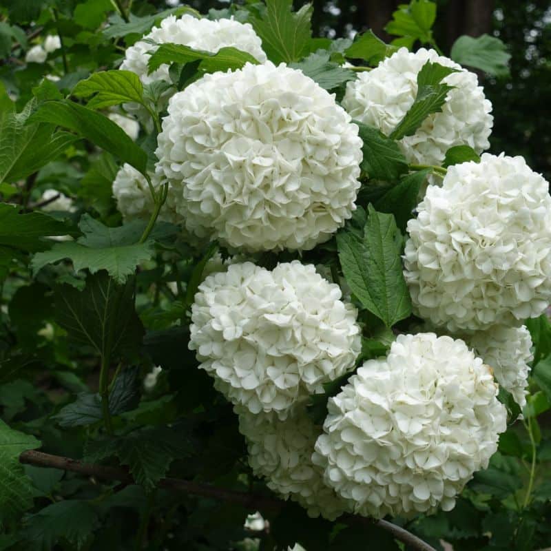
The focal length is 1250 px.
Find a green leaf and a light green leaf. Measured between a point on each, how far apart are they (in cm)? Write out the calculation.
Green leaf: at (102, 249), depth ≈ 67.1 cm
Light green leaf: at (376, 268), depth ≈ 66.8 cm
Offset across the image ≈ 14.7 cm
Depth offset = 67.1 − 66.8 = 0.3 cm
Distance = √(offset across the image² + depth offset²) = √(14.7² + 0.3²) = 14.7 cm
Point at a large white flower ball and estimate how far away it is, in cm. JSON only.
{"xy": [260, 160], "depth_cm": 65.2}
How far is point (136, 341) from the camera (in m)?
0.722
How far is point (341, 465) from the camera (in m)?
0.630
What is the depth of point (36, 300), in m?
0.994
